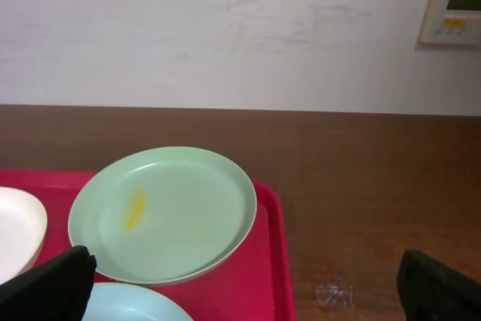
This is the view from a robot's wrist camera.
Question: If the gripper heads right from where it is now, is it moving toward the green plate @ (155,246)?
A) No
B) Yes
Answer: A

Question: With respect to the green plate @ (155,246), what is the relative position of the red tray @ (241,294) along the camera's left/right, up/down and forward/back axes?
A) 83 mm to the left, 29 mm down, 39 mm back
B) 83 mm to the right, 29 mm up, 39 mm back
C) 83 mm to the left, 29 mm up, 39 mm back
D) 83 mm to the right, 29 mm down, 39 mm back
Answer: D

